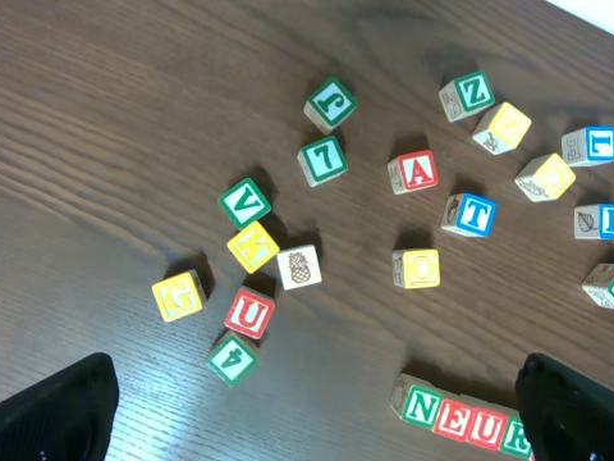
How wide is the yellow cube located at <252, 245> where the fingers would close on it?
3.0cm
check: width of the yellow-faced cube located at <415, 261> < 6cm? (yes/no)
yes
Wider than 2cm? I mean the yellow-topped cube located at <505, 123>. (yes/no)
yes
Find the depth of the yellow cube located at <252, 245>.
32.0cm
What distance is the yellow-topped cube located at <505, 123> from the camera at?
35.0cm
